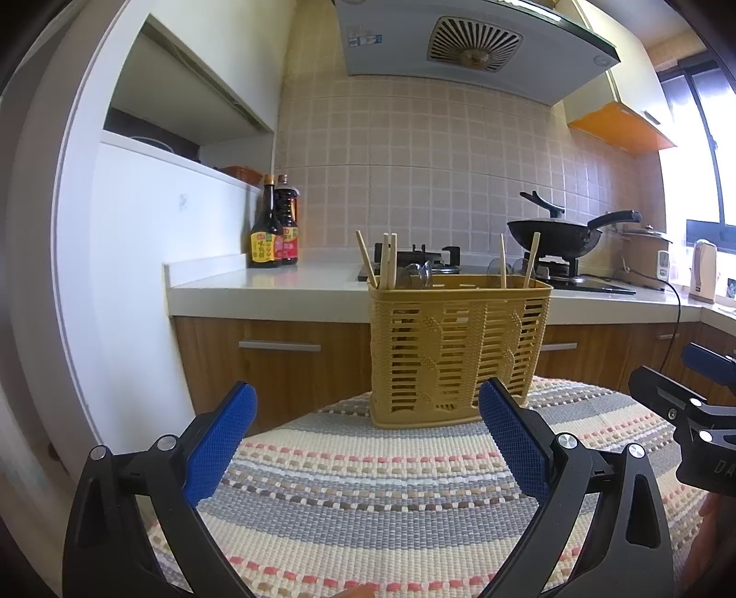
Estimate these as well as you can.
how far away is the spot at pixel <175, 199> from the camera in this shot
41.8 centimeters

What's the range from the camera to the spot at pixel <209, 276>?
55.8 centimeters

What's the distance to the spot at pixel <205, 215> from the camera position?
53.5 centimeters

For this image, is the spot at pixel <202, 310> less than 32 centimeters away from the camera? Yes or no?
No

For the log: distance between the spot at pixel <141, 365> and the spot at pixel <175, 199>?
30.9 centimeters

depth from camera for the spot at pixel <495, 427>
9.1 centimeters

